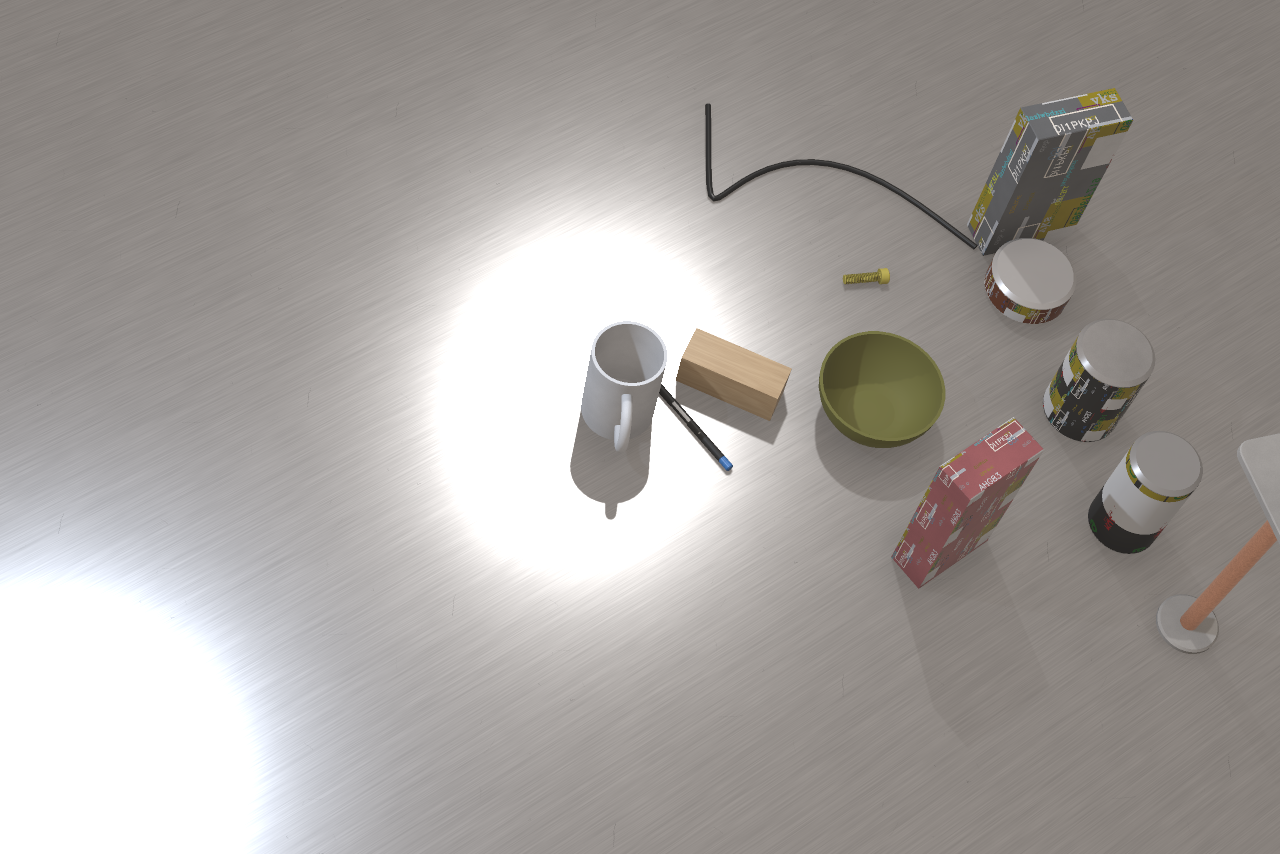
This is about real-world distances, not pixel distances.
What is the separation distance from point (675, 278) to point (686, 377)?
12.1cm

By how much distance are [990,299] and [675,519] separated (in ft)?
1.342

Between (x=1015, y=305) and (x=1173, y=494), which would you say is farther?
(x=1015, y=305)

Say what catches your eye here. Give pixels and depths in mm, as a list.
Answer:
- can [1145,492]: 1652 mm
- bowl [881,389]: 1800 mm

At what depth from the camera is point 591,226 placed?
6.101ft

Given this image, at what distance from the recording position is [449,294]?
1.800m

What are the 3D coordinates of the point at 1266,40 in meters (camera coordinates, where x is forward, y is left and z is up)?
(2.098, -0.695, 0.429)

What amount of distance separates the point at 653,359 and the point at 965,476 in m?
0.315

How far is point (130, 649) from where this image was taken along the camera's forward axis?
1.584 m

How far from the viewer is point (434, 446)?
171.6 centimetres

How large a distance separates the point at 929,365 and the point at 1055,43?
19.47 inches

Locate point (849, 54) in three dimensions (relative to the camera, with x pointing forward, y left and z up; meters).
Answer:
(2.013, -0.223, 0.396)

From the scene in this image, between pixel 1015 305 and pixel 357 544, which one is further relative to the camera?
pixel 1015 305

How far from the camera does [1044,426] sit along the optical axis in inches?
71.13

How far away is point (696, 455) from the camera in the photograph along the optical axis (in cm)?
174.4

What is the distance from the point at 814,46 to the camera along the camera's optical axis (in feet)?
6.603

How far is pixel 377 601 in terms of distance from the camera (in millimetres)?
1633

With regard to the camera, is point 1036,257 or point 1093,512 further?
point 1036,257
